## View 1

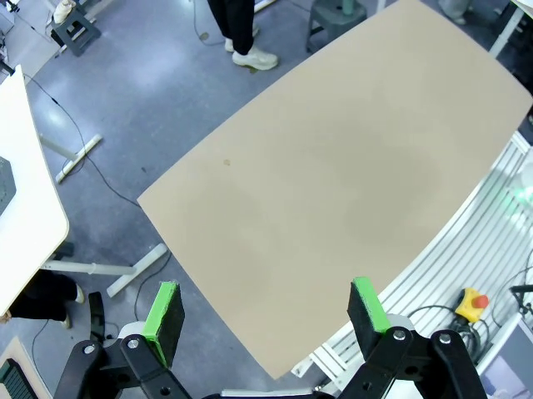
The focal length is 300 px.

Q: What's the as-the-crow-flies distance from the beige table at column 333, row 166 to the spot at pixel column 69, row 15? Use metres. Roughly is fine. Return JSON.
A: {"value_m": 2.8}
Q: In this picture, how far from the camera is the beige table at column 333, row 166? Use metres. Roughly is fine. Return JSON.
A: {"value_m": 0.7}
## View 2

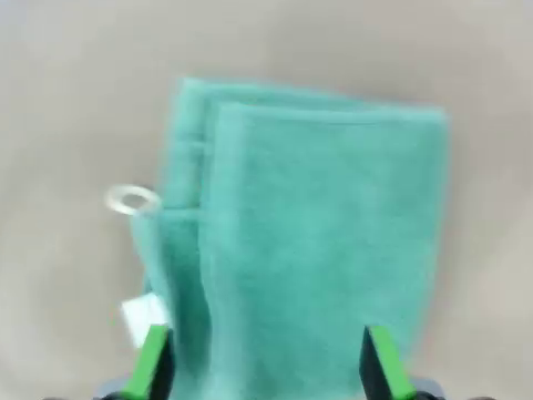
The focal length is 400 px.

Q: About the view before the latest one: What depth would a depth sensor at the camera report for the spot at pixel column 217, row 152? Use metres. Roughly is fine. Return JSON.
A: {"value_m": 0.8}
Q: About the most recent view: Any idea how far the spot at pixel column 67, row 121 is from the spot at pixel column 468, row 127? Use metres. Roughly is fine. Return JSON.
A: {"value_m": 0.3}
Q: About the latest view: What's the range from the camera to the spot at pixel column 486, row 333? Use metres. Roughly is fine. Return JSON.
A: {"value_m": 0.3}
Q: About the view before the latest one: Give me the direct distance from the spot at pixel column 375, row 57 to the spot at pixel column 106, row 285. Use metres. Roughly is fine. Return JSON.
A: {"value_m": 1.9}
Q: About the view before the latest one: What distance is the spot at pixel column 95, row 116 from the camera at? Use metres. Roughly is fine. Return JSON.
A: {"value_m": 2.0}
